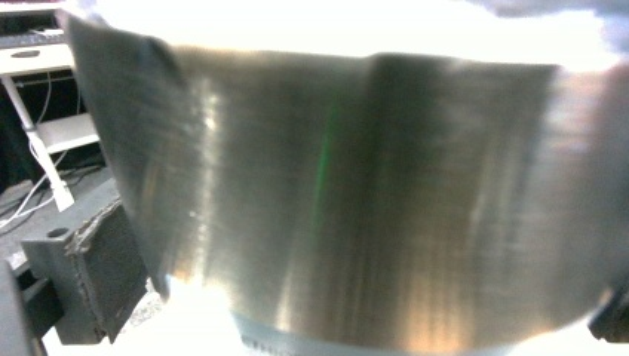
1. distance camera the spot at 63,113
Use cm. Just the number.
160.8
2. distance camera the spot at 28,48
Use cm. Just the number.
117.8
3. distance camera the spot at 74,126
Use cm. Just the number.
158.0
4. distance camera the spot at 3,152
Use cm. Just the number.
155.7
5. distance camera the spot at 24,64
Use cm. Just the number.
104.9
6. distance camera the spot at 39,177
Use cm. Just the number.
165.7
